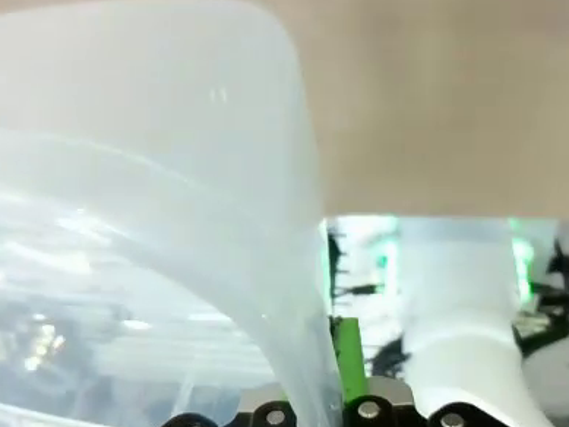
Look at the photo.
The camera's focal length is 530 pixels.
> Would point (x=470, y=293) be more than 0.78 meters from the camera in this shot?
no
